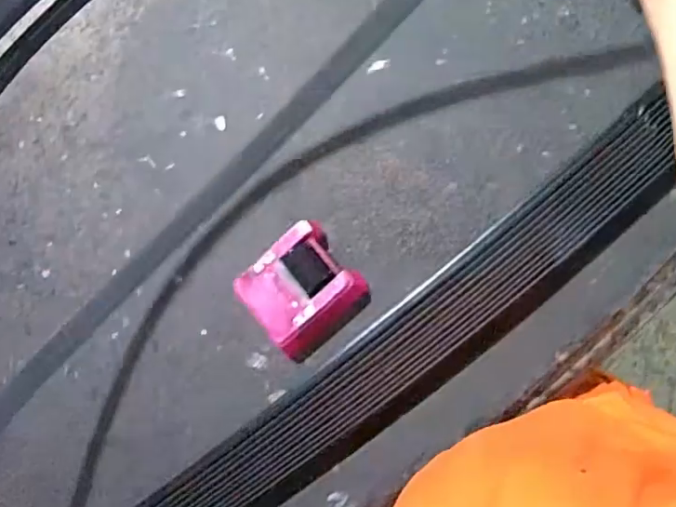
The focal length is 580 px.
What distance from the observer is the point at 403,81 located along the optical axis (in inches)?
24.97

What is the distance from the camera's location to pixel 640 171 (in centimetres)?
52.0

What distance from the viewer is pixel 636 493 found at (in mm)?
280

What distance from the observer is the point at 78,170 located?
2.439 feet

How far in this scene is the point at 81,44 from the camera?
80.1cm

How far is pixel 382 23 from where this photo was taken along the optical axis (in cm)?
55.1

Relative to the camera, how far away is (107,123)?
749mm

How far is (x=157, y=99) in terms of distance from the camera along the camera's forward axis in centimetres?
72.8

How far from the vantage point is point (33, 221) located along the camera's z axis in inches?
29.42
